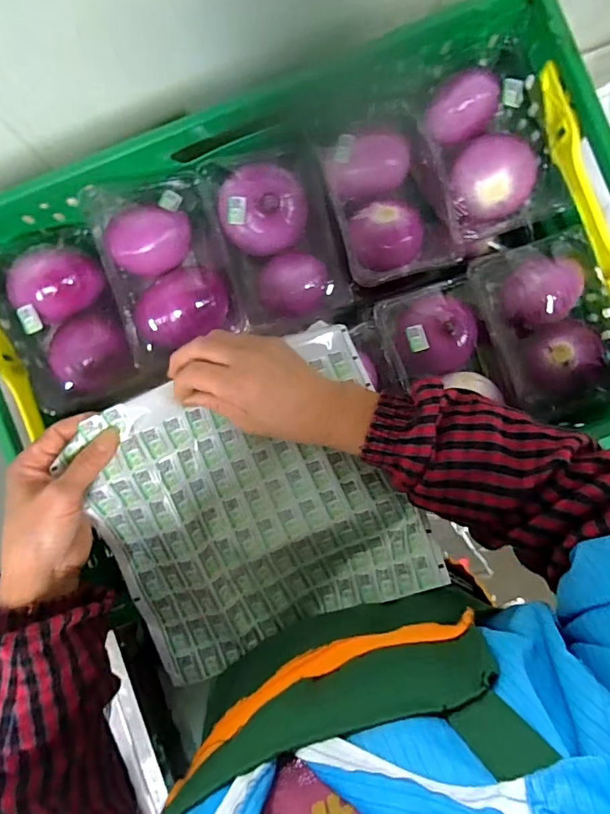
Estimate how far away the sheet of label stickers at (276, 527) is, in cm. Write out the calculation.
Opposite edges: (53, 465), (352, 339)
Actual size: about 27.6 cm
Size in the image = sqrt((352 - 53)^2 + (465 - 339)^2) = 324 px
Focal length: about 500 px
Distance from the camera = focal length * actual size / size in the image = 500 * 27.6 / 324 = 42.6 cm
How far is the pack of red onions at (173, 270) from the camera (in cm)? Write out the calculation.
Opposite edges: (101, 183), (163, 369)
Actual size: about 19.5 cm
Size in the image = sqrt((163 - 101)^2 + (369 - 183)^2) = 196 px
Distance from the camera = focal length * actual size / size in the image = 500 * 19.5 / 196 = 49.7 cm
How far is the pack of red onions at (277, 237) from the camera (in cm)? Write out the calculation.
Opposite edges: (243, 141), (305, 327)
Actual size: about 20.7 cm
Size in the image = sqrt((305 - 243)^2 + (327 - 141)^2) = 196 px
Distance from the camera = focal length * actual size / size in the image = 500 * 20.7 / 196 = 52.8 cm
